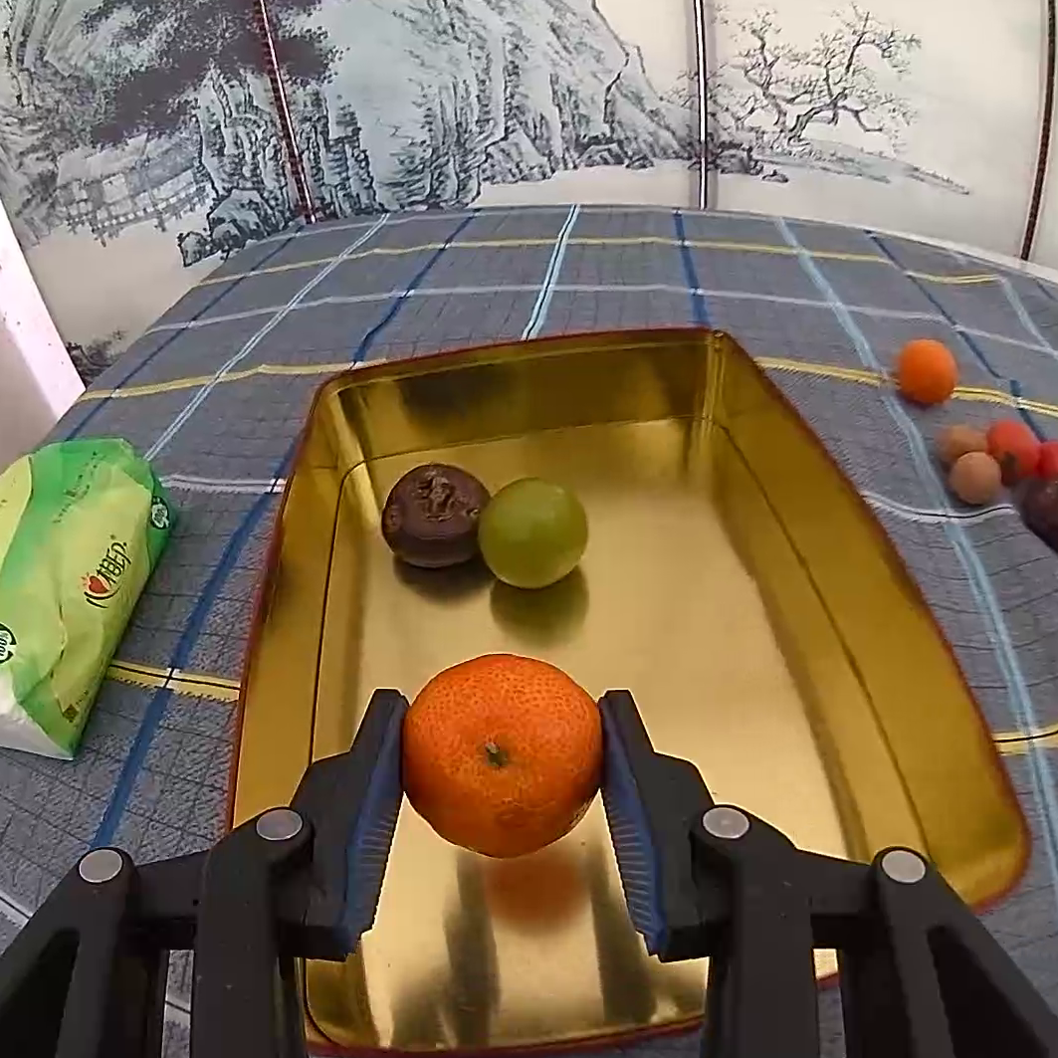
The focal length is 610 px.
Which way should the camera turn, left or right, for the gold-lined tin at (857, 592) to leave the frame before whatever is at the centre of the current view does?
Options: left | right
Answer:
left
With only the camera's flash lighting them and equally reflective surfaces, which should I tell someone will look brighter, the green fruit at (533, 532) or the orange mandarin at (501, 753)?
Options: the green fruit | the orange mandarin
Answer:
the orange mandarin
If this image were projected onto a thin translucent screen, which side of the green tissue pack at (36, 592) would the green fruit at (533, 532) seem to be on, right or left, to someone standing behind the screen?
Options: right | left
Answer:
left
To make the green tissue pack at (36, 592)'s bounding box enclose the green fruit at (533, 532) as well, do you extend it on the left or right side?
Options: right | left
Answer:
right
